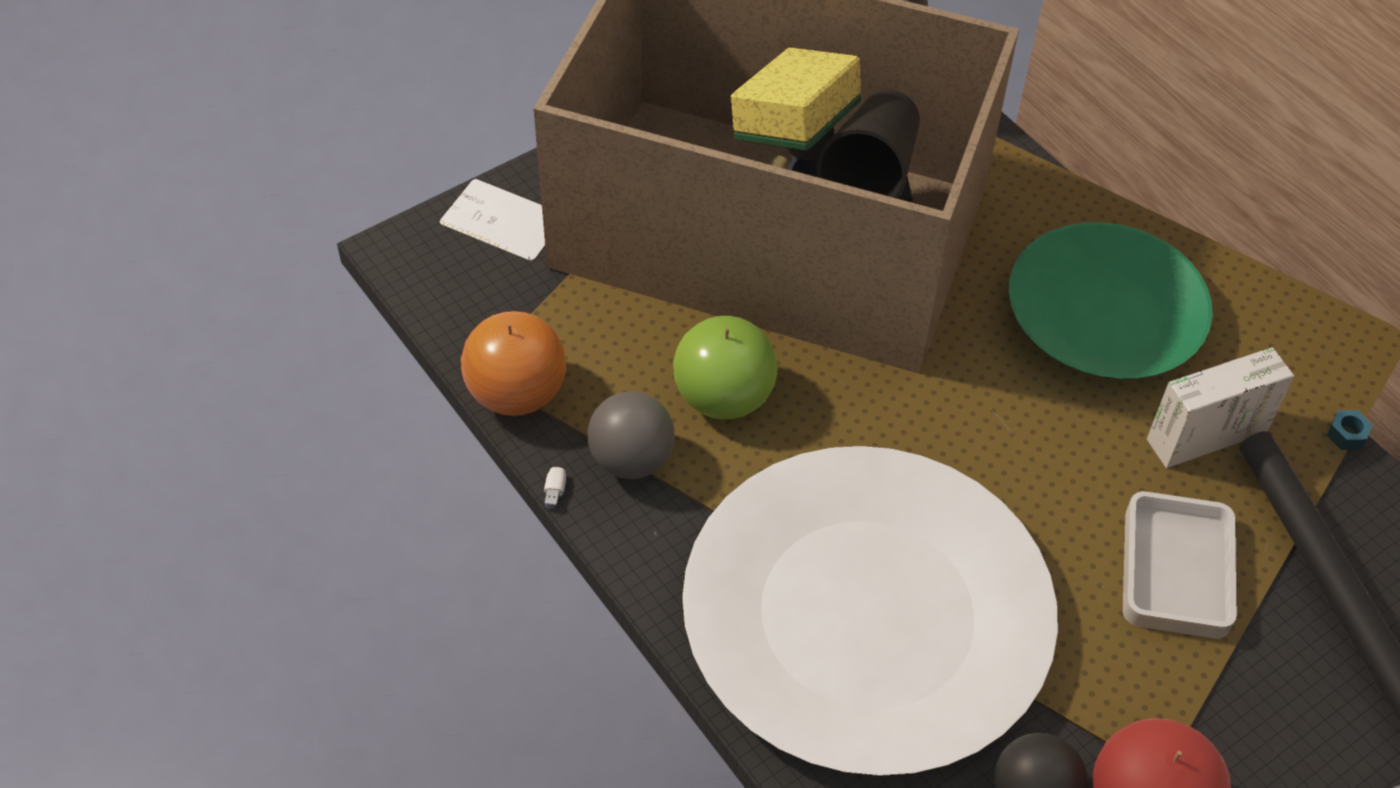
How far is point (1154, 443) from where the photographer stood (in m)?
1.259

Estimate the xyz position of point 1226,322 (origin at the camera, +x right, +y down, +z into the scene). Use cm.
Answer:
(40.2, -5.5, 133.5)

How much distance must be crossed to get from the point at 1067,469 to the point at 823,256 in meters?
0.233

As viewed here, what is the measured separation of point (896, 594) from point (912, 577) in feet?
0.059

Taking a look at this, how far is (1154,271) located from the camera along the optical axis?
135.0 cm

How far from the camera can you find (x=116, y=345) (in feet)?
7.420

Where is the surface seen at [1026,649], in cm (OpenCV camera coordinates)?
(21.5, 16.8, 114.8)

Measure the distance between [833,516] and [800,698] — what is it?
0.471ft

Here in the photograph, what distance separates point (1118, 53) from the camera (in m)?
1.717

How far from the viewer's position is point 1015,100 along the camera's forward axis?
8.390 ft

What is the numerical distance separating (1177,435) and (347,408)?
1.256 metres

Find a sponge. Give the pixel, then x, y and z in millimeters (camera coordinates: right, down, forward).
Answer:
(796, 98), at (68, -208, 1229)

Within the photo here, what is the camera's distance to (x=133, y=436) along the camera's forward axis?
217.7 cm

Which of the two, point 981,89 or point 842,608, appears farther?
point 981,89

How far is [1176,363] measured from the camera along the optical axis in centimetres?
128.1

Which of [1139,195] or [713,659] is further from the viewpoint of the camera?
[1139,195]

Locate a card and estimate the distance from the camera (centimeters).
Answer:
(498,219), 138.8 centimeters

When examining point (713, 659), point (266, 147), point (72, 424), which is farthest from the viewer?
point (266, 147)

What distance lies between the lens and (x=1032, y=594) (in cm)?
117.2
